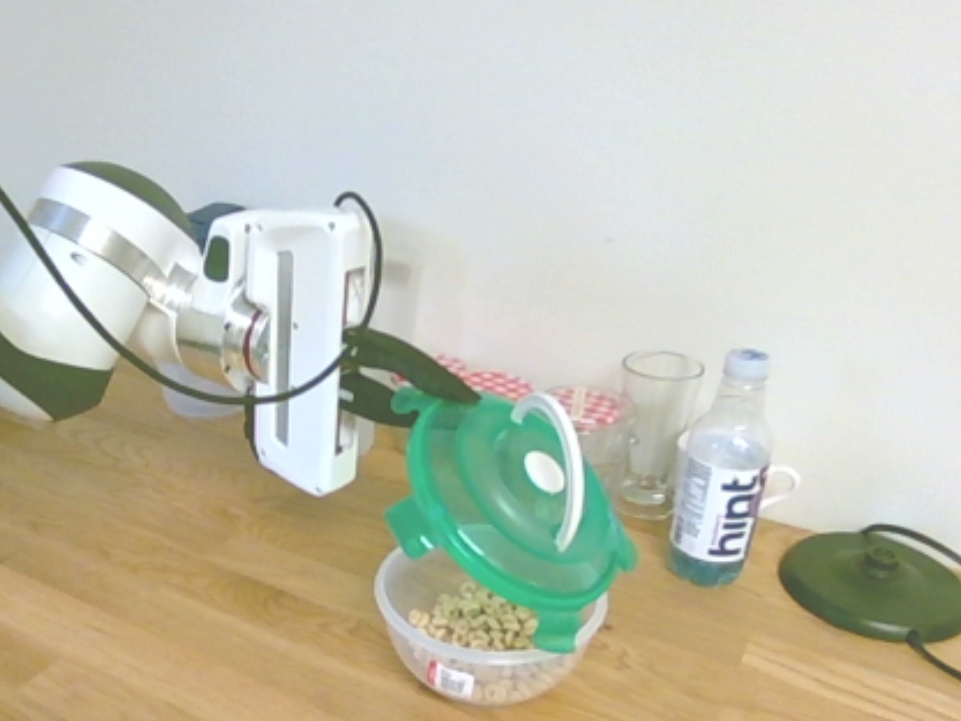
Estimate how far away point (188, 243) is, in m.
0.656
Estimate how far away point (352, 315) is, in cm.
62.5
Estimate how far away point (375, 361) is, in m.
0.599
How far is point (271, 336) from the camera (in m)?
0.640
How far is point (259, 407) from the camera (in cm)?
66.9
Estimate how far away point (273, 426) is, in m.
0.672
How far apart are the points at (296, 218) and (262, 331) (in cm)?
8.8
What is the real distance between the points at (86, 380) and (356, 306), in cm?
18.8
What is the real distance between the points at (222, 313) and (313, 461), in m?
0.121
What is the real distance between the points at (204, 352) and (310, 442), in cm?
9.8
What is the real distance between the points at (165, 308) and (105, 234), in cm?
7.3
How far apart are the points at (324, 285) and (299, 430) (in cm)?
11.2
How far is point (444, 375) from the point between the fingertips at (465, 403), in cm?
2.2
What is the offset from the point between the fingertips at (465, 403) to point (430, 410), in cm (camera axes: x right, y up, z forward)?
-2.2, -0.4, 0.5
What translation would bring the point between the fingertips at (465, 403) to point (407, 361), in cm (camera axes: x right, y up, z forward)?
-3.7, 2.8, 0.7
